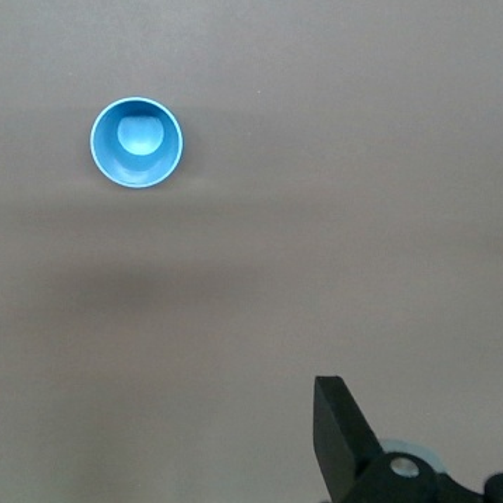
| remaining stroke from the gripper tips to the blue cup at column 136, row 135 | 41 centimeters |
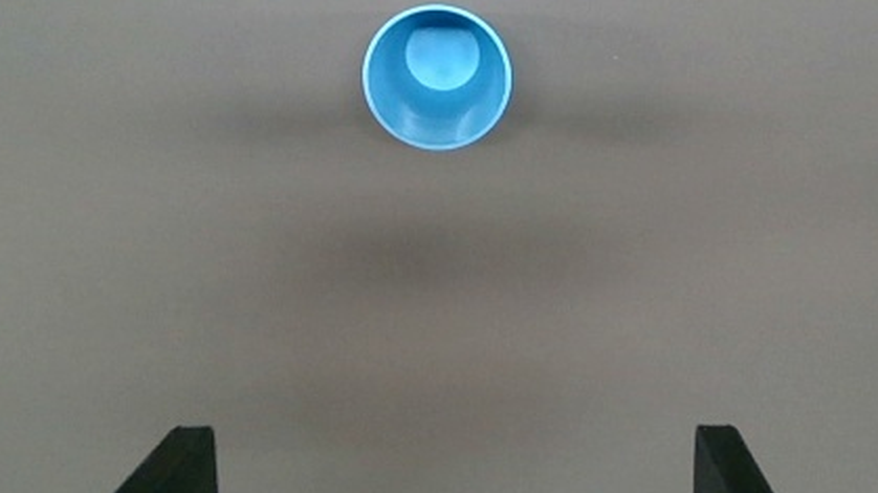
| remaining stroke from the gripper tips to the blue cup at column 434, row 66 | 37 centimeters |
